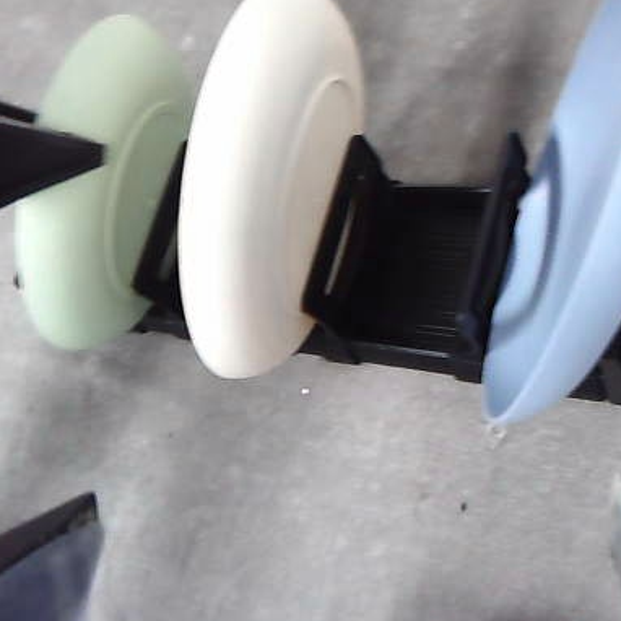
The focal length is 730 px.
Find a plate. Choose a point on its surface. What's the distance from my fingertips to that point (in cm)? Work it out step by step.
Where the fingertips would meet: pixel (363, 514), depth ≈ 13.4 cm
Plate: pixel (117, 91), depth ≈ 39.1 cm
Forward = object depth − fingertip depth = 39.1 − 13.4 = 25.7 cm
Right of the fingertips ≈ -13.0 cm
Down from the fingertips ≈ -17.5 cm
Total distance = √(forward² + right² + down²) = √(25.7² + (-13.0)² + (-17.5)²) = 33.7 cm
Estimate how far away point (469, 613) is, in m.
0.373
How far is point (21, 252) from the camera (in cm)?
36.8
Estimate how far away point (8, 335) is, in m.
0.613
